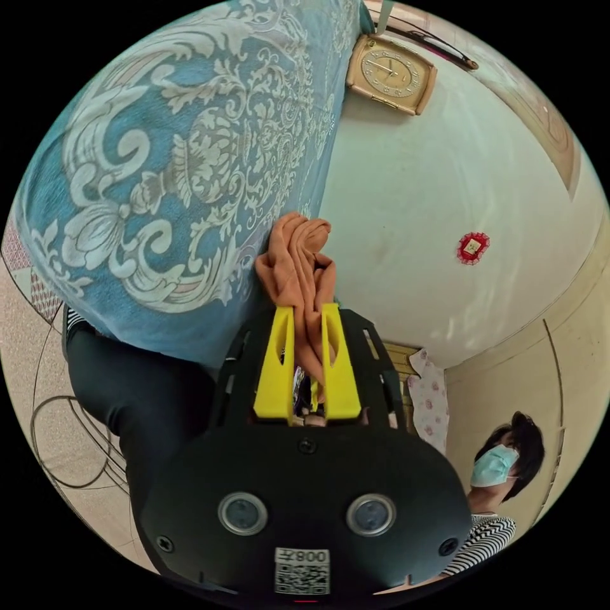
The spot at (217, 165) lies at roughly 10.9 cm from the camera.
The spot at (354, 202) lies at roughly 102.3 cm from the camera.
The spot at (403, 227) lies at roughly 107.2 cm from the camera.
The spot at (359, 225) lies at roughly 115.6 cm from the camera.
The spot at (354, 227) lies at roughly 117.3 cm from the camera.
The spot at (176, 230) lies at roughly 9.6 cm from the camera.
